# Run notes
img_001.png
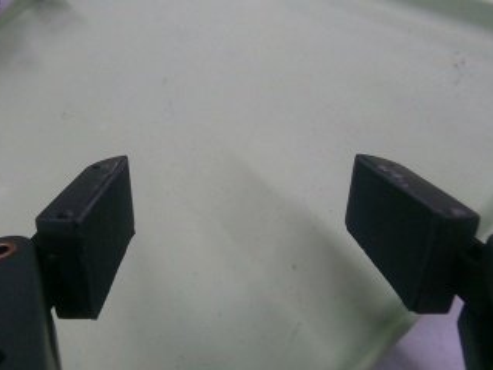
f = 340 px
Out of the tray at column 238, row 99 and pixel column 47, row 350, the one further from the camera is the tray at column 238, row 99.
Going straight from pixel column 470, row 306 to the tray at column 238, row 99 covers 13.6 cm.
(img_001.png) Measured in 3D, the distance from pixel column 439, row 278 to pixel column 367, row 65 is 12.2 cm.
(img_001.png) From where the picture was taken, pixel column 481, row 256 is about 7.2 cm away.
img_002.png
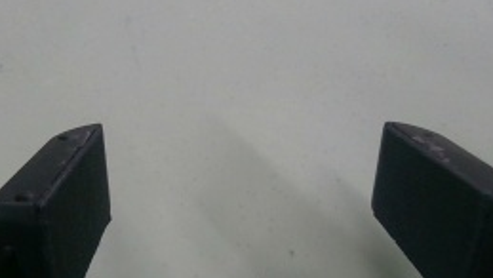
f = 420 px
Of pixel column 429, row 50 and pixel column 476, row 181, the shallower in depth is pixel column 476, row 181.
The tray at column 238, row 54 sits 16.5 cm from the camera.
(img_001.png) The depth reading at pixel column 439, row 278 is 7.6 cm.
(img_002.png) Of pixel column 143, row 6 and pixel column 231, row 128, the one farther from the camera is pixel column 143, row 6.
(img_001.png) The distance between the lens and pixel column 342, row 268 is 12.5 cm.
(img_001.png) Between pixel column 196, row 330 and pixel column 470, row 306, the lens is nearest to pixel column 470, row 306.
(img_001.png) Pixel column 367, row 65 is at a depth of 16.8 cm.
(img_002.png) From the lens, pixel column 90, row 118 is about 16.8 cm away.
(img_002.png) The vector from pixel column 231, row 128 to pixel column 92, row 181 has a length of 6.8 cm.
